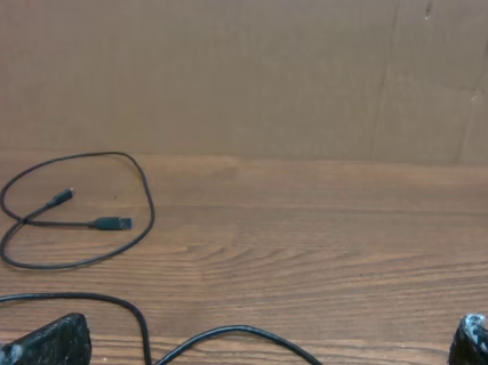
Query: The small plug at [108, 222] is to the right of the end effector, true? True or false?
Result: False.
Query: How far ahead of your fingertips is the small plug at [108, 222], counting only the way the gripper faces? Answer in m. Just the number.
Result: 0.303
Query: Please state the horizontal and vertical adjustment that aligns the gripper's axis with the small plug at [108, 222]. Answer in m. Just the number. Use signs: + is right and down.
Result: (-0.193, 0.133)
